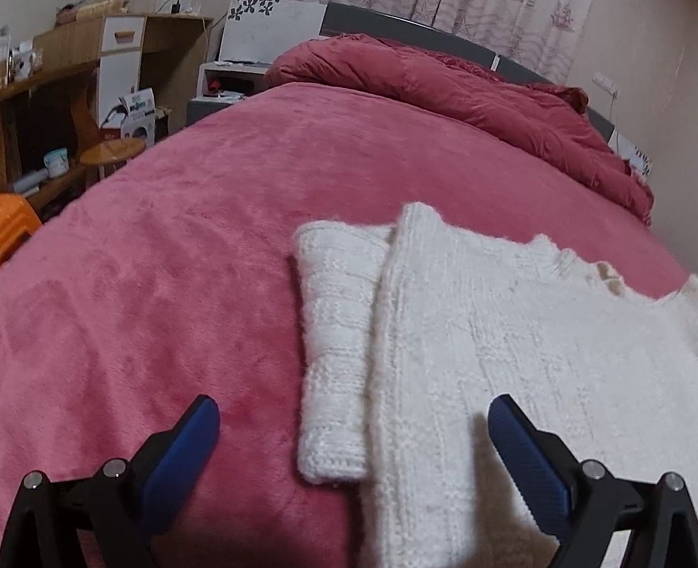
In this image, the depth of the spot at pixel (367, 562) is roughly eight centimetres.
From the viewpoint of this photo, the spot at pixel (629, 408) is fourteen centimetres away.
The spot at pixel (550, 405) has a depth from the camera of thirteen centimetres.
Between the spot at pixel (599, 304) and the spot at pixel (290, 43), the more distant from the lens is the spot at pixel (290, 43).
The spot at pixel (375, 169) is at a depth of thirty-five centimetres.
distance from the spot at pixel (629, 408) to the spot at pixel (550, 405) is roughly eight centimetres
